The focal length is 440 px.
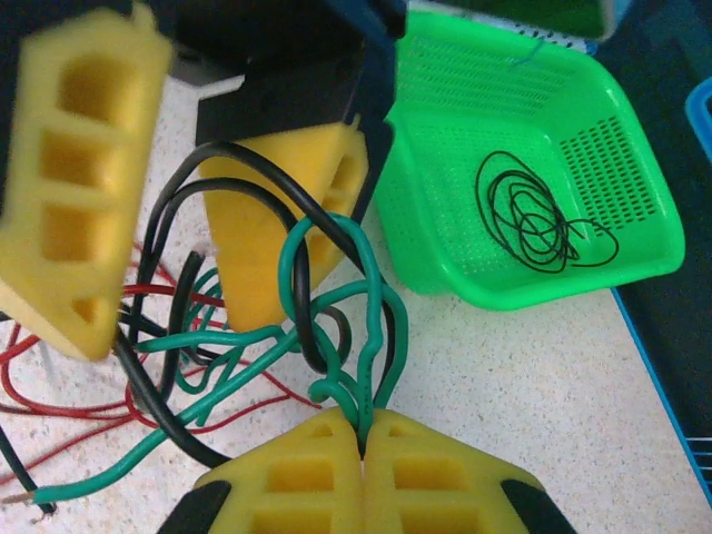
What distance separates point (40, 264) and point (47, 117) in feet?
0.07

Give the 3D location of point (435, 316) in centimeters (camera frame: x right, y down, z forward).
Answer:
(7.2, 4.1, 40.2)

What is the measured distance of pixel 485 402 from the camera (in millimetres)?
399

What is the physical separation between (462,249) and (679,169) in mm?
288

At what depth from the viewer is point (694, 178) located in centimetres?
48.8

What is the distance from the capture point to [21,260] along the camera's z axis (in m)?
0.06

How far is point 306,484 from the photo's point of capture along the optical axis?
7.2 cm

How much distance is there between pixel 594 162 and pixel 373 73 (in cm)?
52.8

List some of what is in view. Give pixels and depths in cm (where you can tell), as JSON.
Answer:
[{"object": "green basket", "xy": [445, 100], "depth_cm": 47.0}, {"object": "green cable", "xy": [286, 276]}]

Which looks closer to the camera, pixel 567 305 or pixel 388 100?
pixel 388 100

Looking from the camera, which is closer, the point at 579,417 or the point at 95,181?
the point at 95,181

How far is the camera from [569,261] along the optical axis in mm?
511

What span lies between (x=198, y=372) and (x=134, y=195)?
23.7 cm

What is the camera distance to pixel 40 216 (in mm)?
65

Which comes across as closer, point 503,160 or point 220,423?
point 220,423

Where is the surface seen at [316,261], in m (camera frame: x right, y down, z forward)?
(-0.012, -0.003, 0.125)

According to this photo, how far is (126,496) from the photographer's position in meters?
0.25

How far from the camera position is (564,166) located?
56.6cm
